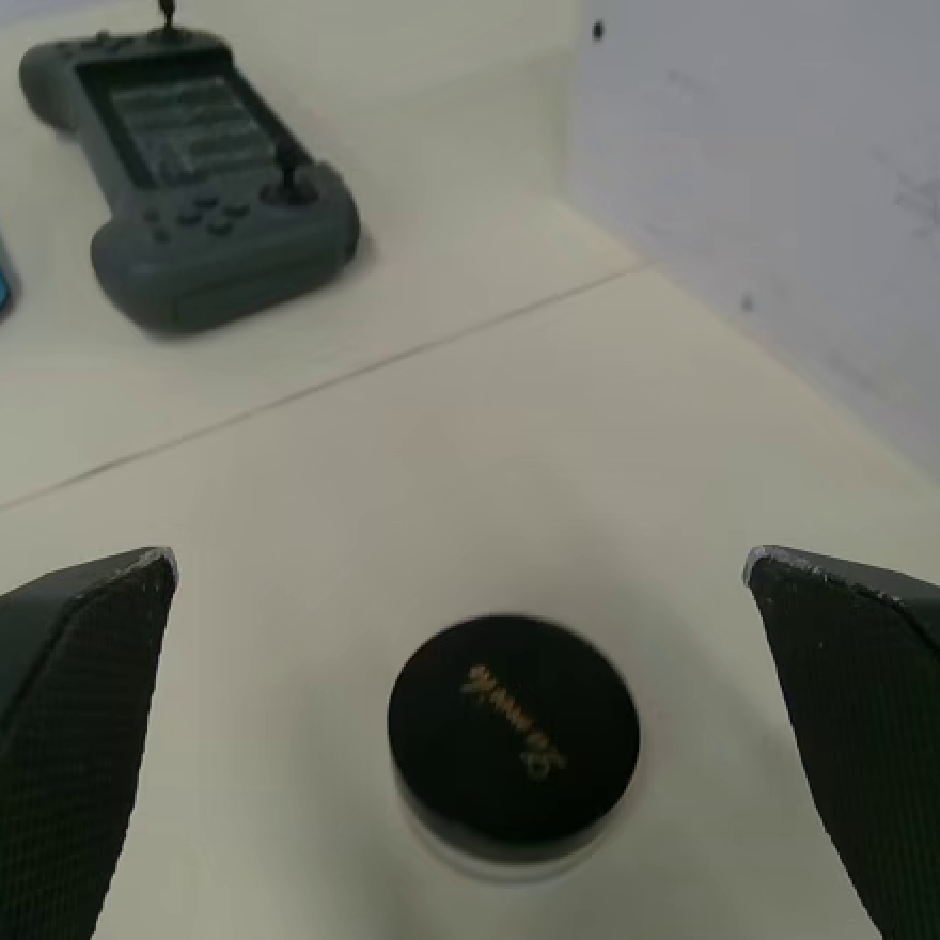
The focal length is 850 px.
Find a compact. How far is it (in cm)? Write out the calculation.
Location: (513, 733)
Endpoints: (389, 732), (639, 732)
Span in pixels = 639 - 389 = 250 px
Physical span ≈ 4.9 cm
Depth = focal length × physical span / span in pixels = 850 × 4.9 / 250 = 16.7 cm
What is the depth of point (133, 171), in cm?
31.5
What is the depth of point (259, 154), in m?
0.338
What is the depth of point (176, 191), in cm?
30.7
